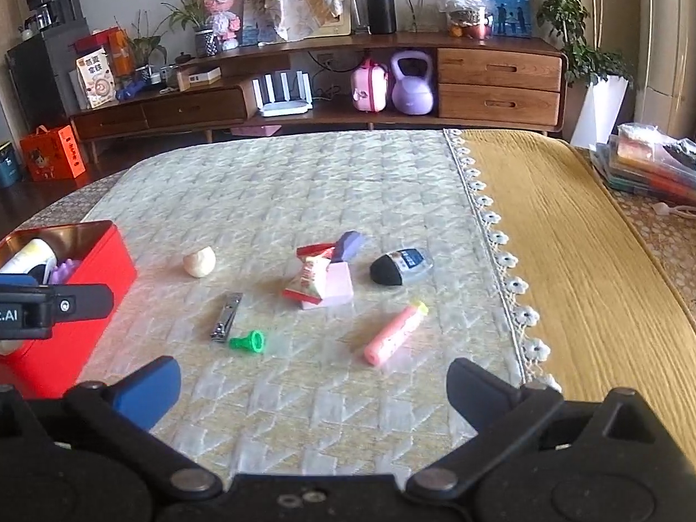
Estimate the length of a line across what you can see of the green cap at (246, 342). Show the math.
True size ≈ 2.8 cm
Edges: (228, 342), (265, 342)
Apparent size = 265 - 228 = 37 px
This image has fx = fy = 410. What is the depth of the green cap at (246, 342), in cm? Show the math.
Distance from the camera = focal length * true size / apparent size = 410 * 2.8 / 37 = 31.0 cm
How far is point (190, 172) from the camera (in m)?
0.57
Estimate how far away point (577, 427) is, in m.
0.07
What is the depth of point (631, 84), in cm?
122.8
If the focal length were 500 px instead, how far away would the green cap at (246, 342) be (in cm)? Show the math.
Distance from the camera = focal length * true size / apparent size = 500 * 2.8 / 37 = 37.8 cm
